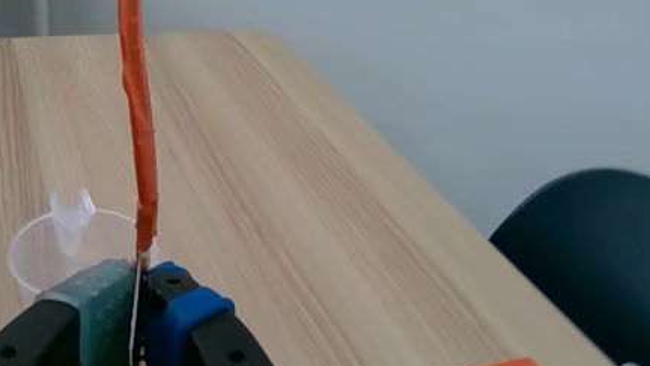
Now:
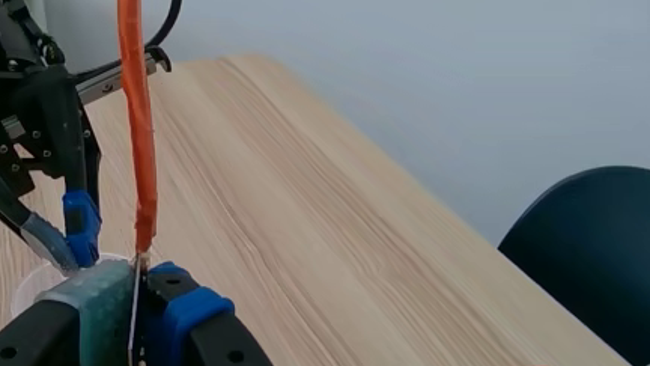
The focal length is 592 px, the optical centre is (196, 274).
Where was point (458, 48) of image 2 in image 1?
[461, 43]
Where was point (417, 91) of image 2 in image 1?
[416, 82]
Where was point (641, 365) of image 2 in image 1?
[619, 363]
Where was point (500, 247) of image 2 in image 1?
[491, 239]
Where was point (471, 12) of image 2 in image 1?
[477, 7]
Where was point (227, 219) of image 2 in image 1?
[225, 191]
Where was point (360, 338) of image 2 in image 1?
[351, 317]
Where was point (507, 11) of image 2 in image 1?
[513, 9]
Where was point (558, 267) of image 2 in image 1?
[546, 264]
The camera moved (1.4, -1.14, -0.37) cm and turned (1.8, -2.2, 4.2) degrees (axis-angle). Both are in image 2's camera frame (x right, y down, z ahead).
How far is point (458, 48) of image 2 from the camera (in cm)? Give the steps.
Same point in image 1: (461, 43)
Lens distortion: small
Without the rotation = (461, 43) rotated by (-1.8, 2.2, -4.2) degrees = (468, 41)
Disparity in x = 468 − 458 = 10 px
Pixels from centre = 468 − 196 = 272 px
Depth = (focal length × move right − pixels from centre × move ahead) / disparity = (592 × 1.4 − 272 × (-0.37)) / 10 = (828.8 − (-100.64)) / 10 = 929.44 / 10 = 92.9 cm
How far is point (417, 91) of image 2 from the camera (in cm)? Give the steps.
Same point in image 1: (416, 82)
Lens distortion: small
Without the rotation = (416, 82) rotated by (-1.8, 2.2, -4.2) degrees = (426, 83)
Disparity in x = 426 − 417 = 9 px, too small to triangulate
Depth ≈ 100.3 cm
